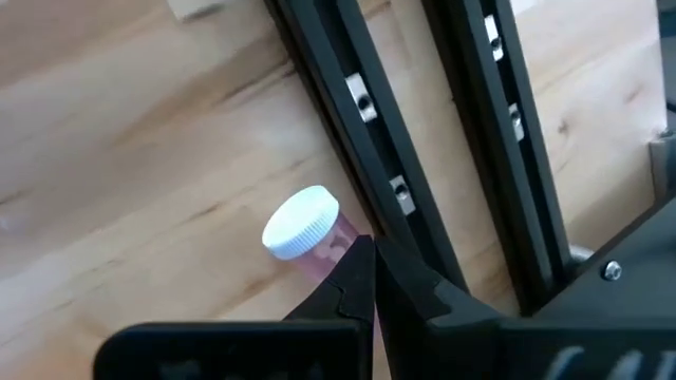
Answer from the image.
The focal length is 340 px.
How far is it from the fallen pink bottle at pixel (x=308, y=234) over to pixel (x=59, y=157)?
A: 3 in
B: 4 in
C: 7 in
A

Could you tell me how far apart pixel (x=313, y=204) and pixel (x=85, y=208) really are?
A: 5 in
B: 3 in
B

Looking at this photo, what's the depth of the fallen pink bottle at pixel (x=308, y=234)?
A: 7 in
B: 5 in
B

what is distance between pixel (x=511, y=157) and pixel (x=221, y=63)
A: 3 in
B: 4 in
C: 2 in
B

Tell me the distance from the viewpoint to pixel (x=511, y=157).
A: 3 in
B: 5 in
B

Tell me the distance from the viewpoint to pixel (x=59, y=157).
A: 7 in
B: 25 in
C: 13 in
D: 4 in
D

